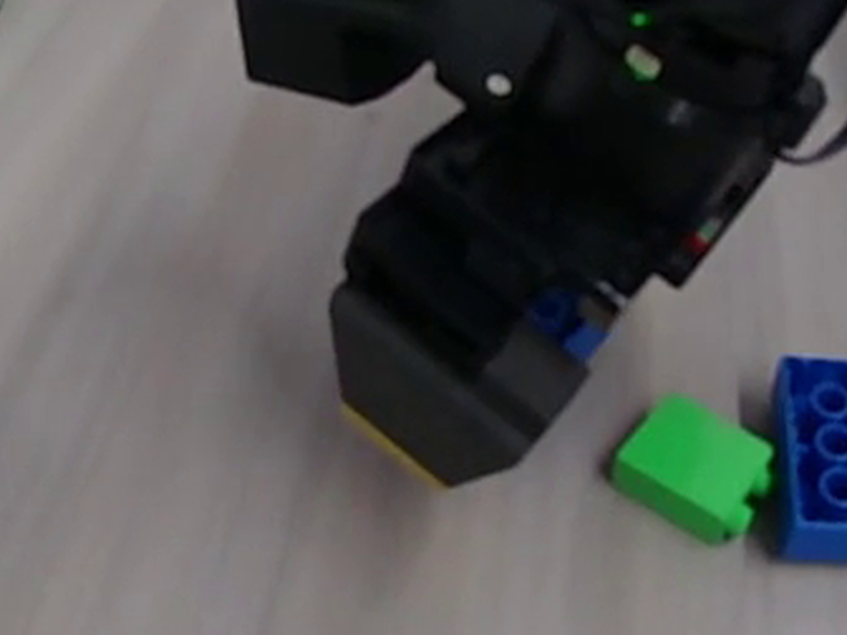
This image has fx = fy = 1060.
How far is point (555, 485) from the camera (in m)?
0.316
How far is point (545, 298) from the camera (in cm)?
25.4
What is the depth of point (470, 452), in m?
0.252
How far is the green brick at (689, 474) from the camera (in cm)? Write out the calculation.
Physical size ~ 3.5 cm
Opposite edges: (666, 517), (722, 418)
Apparent size = sqrt((722 - 666)**2 + (517 - 418)**2) = 114 px
Distance = focal length * physical size / apparent size = 1060 * 3.5 / 114 = 32.5 cm
